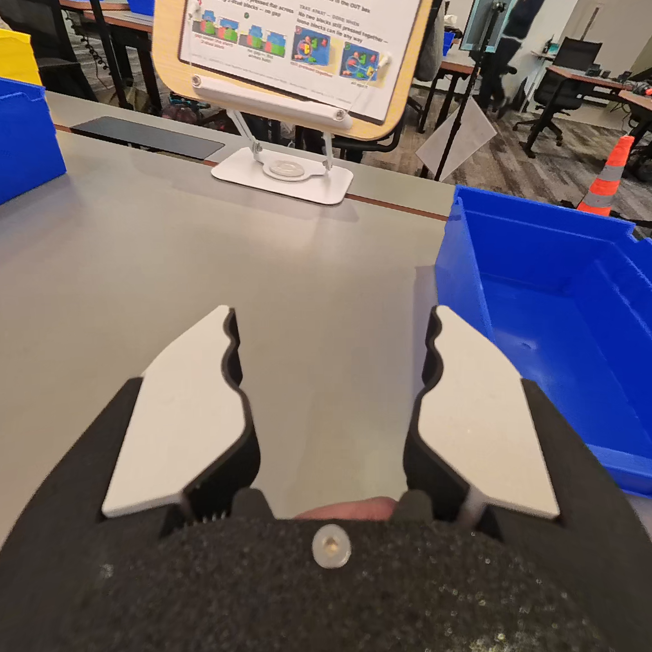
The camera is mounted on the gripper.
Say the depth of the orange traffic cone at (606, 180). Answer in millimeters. 1415
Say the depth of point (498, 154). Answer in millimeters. 3449
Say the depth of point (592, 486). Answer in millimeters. 59
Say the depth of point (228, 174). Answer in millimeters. 538
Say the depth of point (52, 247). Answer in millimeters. 359
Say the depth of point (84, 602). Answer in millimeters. 47
